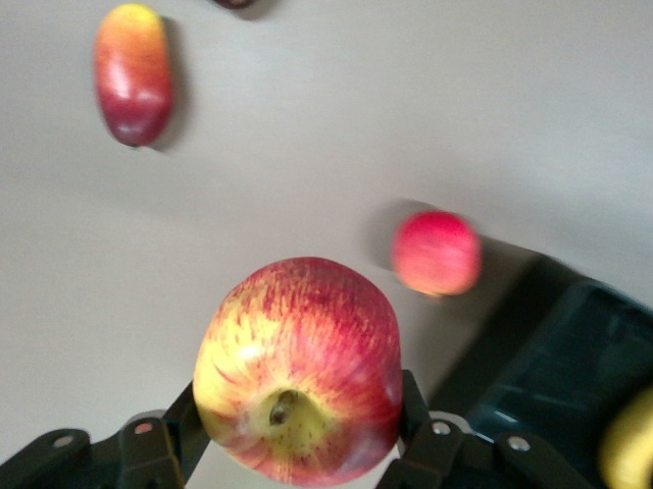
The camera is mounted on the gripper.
Estimate how far from the lens the apple at pixel x=302, y=373 is.
1) 232 millimeters
2) 52 millimeters
3) 110 millimeters
3
Estimate how far from the lens the spot at pixel x=321, y=266 is.
1) 285 millimeters
2) 132 millimeters
2
Estimate how far from the lens the spot at pixel x=280, y=105 is.
1) 380 millimeters
2) 1655 millimeters
3) 793 millimeters
1
